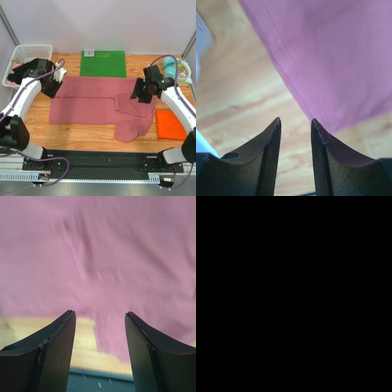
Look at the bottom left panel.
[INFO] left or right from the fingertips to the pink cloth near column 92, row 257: left
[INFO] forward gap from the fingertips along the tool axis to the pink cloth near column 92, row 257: 14.9 cm
